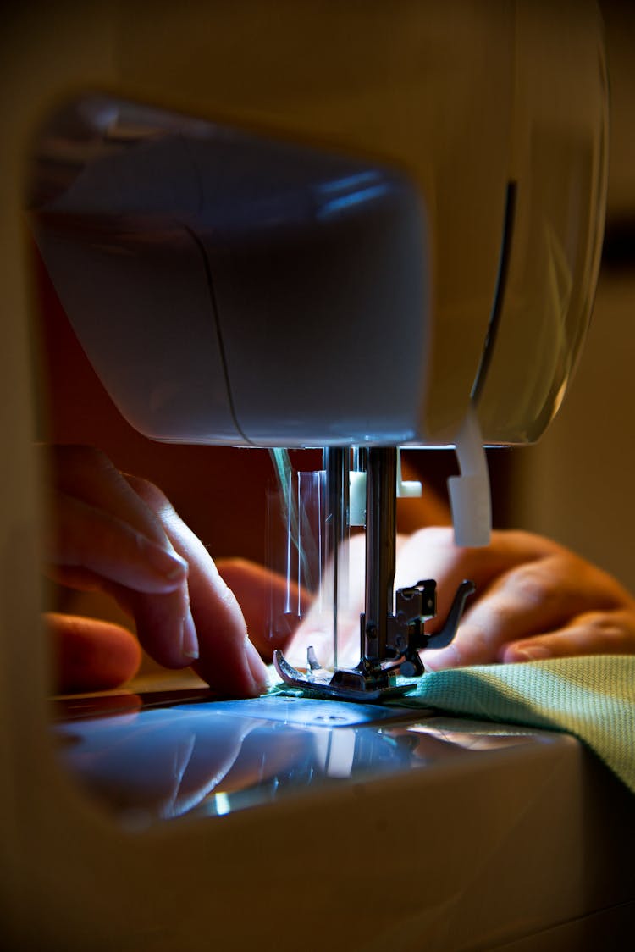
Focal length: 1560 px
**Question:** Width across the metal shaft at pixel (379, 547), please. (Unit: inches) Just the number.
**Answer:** 0.3

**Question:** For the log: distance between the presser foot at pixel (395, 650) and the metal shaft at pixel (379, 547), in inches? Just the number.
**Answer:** 1.0

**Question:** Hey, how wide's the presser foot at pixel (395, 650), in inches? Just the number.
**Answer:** 0.8

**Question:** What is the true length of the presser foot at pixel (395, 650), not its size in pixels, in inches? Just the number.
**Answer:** 1.8

